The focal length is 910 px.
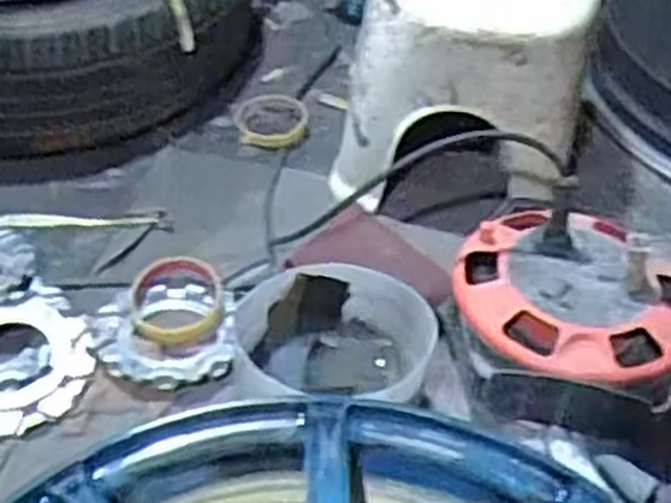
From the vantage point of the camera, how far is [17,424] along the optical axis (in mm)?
725

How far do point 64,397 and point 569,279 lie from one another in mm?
431

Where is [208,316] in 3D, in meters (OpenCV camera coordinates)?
(-0.115, 0.059, 0.822)

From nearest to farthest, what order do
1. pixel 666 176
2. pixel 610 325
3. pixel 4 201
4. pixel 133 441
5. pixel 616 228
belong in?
pixel 133 441 → pixel 610 325 → pixel 616 228 → pixel 4 201 → pixel 666 176

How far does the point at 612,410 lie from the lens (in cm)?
73.8

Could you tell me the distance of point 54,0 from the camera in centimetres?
88.4

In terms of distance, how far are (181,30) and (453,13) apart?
0.283m

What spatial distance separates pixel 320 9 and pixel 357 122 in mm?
376

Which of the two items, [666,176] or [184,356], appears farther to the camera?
[666,176]

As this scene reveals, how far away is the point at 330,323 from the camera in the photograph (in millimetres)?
802

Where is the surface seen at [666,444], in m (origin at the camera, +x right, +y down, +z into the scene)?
(0.268, 0.156, 0.760)

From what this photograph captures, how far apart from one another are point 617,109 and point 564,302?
377mm

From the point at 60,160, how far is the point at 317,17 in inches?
16.57

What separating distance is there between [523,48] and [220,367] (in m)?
0.381

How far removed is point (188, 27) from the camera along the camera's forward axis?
0.959 metres

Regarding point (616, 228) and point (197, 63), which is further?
point (197, 63)

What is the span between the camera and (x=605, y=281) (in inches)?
30.60

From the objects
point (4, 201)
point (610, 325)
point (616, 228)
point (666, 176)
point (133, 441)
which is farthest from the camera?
point (666, 176)

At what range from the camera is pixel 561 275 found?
0.776 meters

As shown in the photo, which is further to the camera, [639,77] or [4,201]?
[639,77]

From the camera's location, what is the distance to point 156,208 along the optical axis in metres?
0.923

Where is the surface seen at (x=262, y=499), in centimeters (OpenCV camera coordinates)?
(-4.1, 13.9, 51.6)

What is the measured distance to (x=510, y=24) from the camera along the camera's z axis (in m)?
0.919
